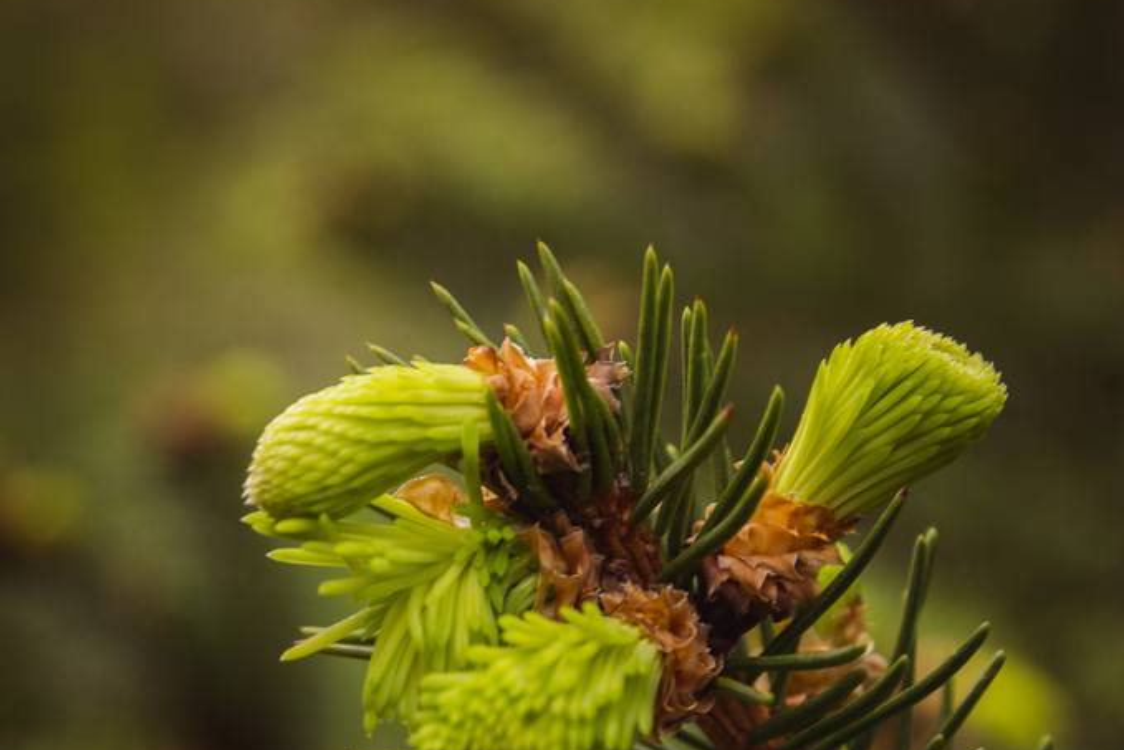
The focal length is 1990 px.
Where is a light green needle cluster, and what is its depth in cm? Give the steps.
Location: (411, 591)
Edges: (272, 558), (530, 598)
Apparent size = √((530 - 272)² + (598 - 558)²) = 261 px
Physical size ≈ 1.6 cm
Distance from the camera = focal length · physical size / apparent size = 1990 · 1.6 / 261 = 12.2 cm
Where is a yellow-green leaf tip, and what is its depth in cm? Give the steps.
Location: (886, 418)
Edges: (777, 492), (977, 355)
Apparent size = √((977 - 777)² + (492 - 355)²) = 242 px
Physical size ≈ 1.5 cm
Distance from the camera = focal length · physical size / apparent size = 1990 · 1.5 / 242 = 12.3 cm
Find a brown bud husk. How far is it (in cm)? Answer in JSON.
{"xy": [538, 398], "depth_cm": 12.3}
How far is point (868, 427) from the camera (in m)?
0.123
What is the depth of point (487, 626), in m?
0.120
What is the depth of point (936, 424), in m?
0.122
